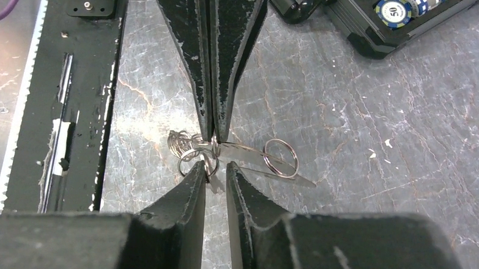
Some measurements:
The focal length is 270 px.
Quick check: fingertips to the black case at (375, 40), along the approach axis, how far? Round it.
8 inches
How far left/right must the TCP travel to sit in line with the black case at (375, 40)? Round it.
7 inches right
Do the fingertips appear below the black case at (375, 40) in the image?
yes
